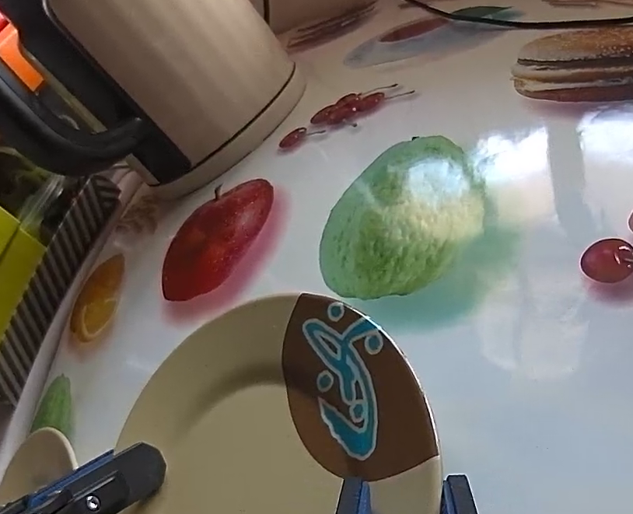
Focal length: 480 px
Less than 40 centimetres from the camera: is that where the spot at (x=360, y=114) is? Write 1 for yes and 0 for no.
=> 1
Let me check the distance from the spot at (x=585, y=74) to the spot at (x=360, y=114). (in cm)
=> About 12.5 centimetres apart.
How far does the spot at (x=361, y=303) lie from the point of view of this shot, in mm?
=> It's 178 millimetres away.
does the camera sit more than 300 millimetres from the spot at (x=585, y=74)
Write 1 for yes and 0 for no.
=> 0
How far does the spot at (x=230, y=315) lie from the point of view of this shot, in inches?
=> I'd estimate 7.2 inches.
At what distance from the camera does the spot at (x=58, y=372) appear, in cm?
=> It's about 30.0 centimetres away.
